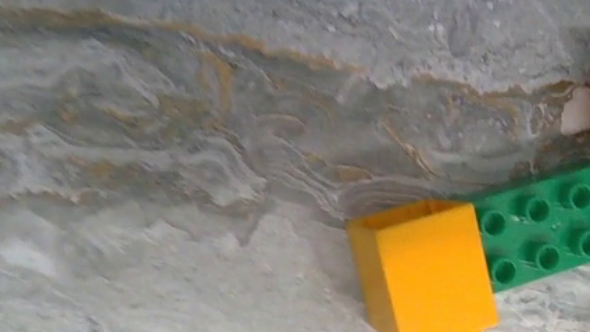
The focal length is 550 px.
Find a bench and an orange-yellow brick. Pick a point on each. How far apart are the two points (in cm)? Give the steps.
Bench: pixel (110, 78), depth ≈ 17.3 cm
Orange-yellow brick: pixel (422, 275), depth ≈ 16.0 cm
Difference in the image plane ≈ 11.4 cm
Depth difference = 17.3 − 16.0 = 1.3 cm
Straight-line distance = √(difference in the image plane² + depth difference²) = √(11.4² + 1.3²) = 11.5 cm
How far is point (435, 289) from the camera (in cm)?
16.1
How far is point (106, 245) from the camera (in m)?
0.175
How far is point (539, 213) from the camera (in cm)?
17.7
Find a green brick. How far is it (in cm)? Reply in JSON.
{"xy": [561, 224], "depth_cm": 18.0}
